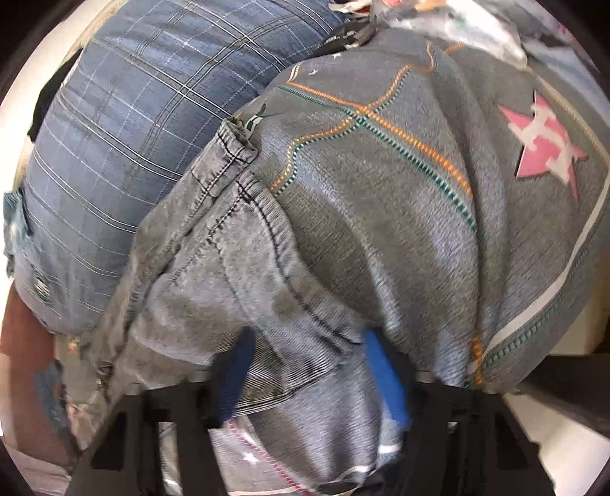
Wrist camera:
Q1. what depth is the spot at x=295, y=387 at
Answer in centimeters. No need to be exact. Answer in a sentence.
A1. The spot at x=295, y=387 lies at roughly 11 centimeters from the camera.

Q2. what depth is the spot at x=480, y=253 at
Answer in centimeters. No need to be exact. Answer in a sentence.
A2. The spot at x=480, y=253 lies at roughly 9 centimeters from the camera.

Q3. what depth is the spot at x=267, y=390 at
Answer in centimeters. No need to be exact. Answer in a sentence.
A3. The spot at x=267, y=390 lies at roughly 12 centimeters from the camera.

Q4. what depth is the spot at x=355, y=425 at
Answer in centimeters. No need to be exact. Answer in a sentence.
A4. The spot at x=355, y=425 lies at roughly 10 centimeters from the camera.

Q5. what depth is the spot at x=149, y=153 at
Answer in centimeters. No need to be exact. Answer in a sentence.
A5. The spot at x=149, y=153 lies at roughly 35 centimeters from the camera.

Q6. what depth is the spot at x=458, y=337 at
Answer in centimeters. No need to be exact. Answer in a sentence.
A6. The spot at x=458, y=337 lies at roughly 8 centimeters from the camera.

